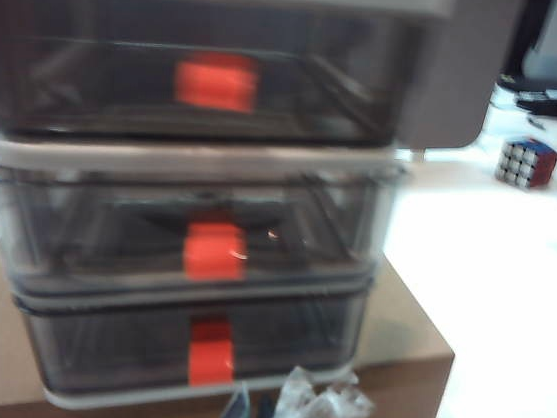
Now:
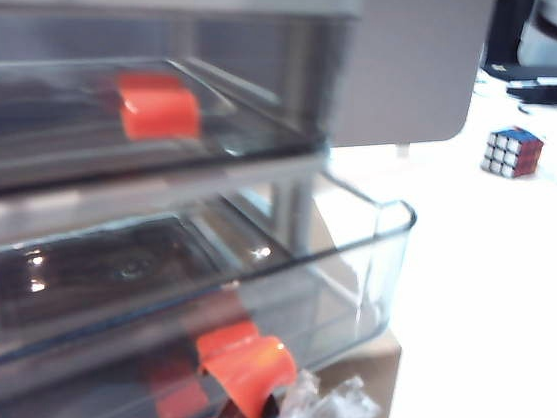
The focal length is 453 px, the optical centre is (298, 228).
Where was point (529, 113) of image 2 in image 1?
[540, 125]
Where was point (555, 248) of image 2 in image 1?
out of view
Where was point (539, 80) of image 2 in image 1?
[548, 93]
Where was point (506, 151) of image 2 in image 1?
[522, 162]
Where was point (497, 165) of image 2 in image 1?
[512, 175]
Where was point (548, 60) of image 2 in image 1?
[555, 74]
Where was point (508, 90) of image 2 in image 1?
[519, 102]
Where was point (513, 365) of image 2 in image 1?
[540, 373]
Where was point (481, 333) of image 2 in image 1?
[507, 341]
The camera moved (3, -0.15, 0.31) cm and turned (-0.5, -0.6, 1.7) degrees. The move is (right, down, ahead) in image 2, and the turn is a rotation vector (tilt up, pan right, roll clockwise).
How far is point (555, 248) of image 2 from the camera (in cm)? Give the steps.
Match in image 1: out of view, so can't triangulate
Depth by eye ≈ 51.7 cm
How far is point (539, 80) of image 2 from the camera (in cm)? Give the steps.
Match in image 1: (548, 93)
Lens distortion: small
With the camera's turn undone = (548, 93) rotated by (0.5, 0.6, -1.7) degrees = (551, 80)
Shift in x = 551 - 539 = 12 px
Pixels from centre = 551 - 298 = 253 px
Depth = (focal length × move right - pixels from centre × move ahead) / shift = (453 × 3 - 253 × 0.31) / 12 = (1359 - 78.43) / 12 = 1280.57 / 12 = 106.7 cm
